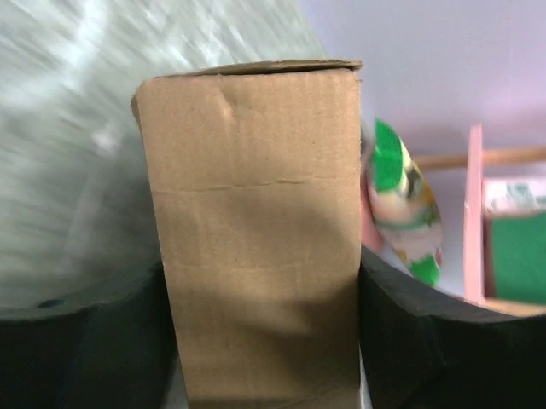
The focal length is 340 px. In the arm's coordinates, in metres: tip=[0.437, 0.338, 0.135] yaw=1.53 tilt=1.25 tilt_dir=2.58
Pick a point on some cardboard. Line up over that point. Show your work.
Cardboard: at (252, 152)
Spot straight below the gripper: (120, 239)
Gap right in the picture: about -0.055 m, after correcting for the viewing angle (in raw pixels, the point is right of the landing spot)
Gap up in the picture: about 0.026 m
Picture right, in the arm's axes = (cos(yaw), sin(yaw)) = (cos(1.53), sin(1.53)) = (0.041, 0.999)
Picture up, in the arm's axes = (-sin(yaw), cos(yaw)) = (-0.999, 0.041)
Move = gap right * picture right + gap up * picture up = -0.055 * (0.041, 0.999) + 0.026 * (-0.999, 0.041) = (-0.028, -0.054) m
New position = tip + move = (0.437, 0.338) + (-0.028, -0.054) = (0.409, 0.284) m
Length of the move = sqrt((-0.028)^2 + (-0.054)^2) = 0.061 m
Already lined up (within 0.02 m)? 0.061 >= 0.02, so no
